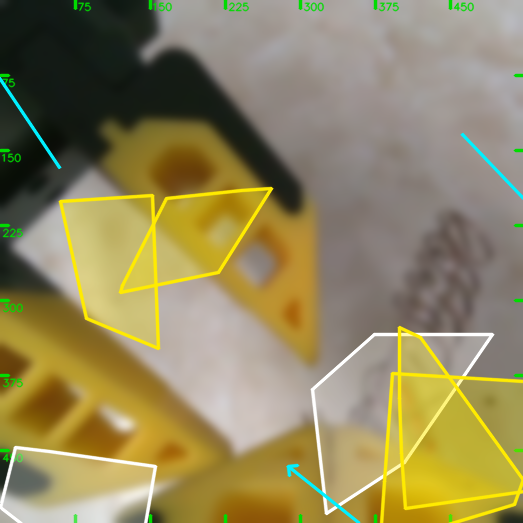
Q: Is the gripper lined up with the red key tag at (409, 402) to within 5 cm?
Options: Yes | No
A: No
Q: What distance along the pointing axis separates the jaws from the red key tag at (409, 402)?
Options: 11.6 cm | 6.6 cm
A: 11.6 cm
